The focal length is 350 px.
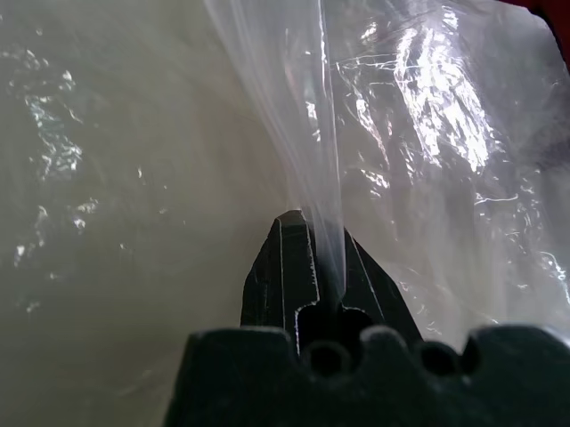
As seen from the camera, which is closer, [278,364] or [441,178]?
[278,364]

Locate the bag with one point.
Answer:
(317, 159)

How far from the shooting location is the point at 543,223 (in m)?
0.181

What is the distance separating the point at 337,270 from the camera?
73 mm

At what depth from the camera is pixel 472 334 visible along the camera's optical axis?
63 millimetres

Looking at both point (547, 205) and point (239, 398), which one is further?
point (547, 205)

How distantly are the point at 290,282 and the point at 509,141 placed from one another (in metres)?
0.180

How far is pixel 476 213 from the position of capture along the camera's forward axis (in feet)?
0.543

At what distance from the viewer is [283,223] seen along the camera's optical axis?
0.270 feet

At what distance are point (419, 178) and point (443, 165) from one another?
0.062 ft

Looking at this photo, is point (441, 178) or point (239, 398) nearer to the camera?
point (239, 398)

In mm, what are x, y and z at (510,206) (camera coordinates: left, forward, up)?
(-117, 178, 4)

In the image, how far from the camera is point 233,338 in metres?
0.060

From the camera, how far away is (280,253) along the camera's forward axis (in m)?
0.075

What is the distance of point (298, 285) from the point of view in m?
0.068

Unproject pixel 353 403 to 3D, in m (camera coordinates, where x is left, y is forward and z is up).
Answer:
(-0.011, 0.051, -0.028)

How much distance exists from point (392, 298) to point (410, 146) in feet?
0.324
